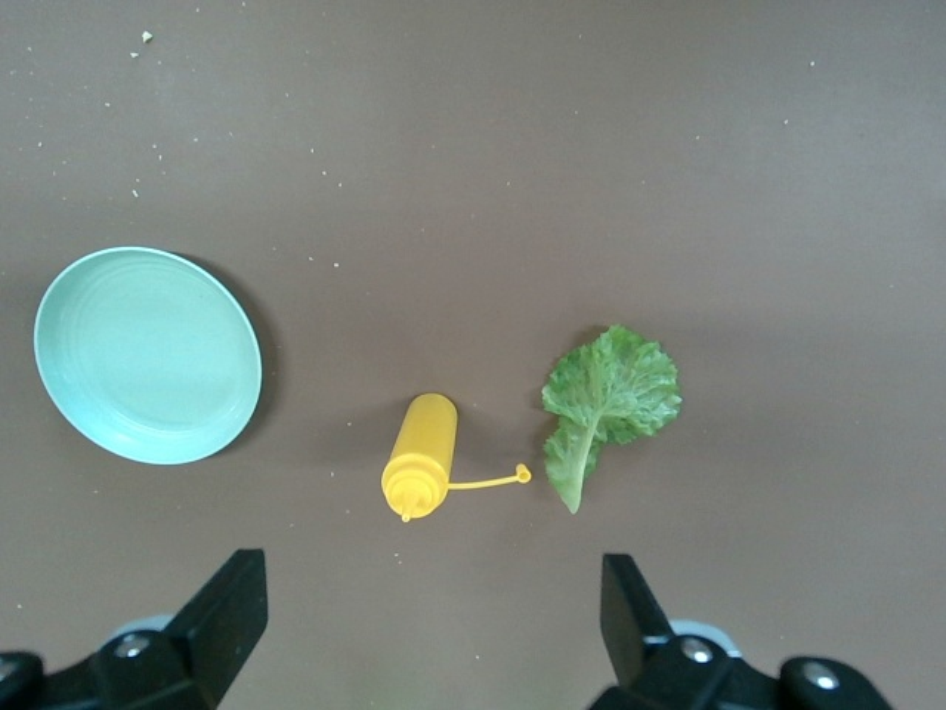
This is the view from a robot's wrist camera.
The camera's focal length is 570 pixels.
> remaining fingertip advance to the yellow squeeze bottle? A rough figure will do.
Approx. 22 cm.
> Along the gripper's axis, how far is the green lettuce leaf ahead of the jaws? A rough figure will do.
Roughly 35 cm ahead of the tips.
> lateral offset of the green lettuce leaf from the gripper fingers? A rough figure will do.
Maybe 14 cm to the right.
